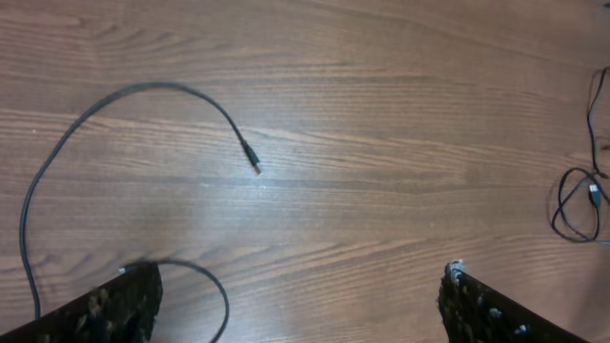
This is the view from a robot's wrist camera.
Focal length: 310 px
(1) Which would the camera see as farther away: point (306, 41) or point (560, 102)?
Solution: point (560, 102)
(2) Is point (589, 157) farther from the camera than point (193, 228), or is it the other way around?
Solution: point (589, 157)
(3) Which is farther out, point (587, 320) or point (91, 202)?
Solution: point (587, 320)
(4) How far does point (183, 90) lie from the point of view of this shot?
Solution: 40.8 centimeters
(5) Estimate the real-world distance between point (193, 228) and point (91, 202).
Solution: 12.0 centimeters
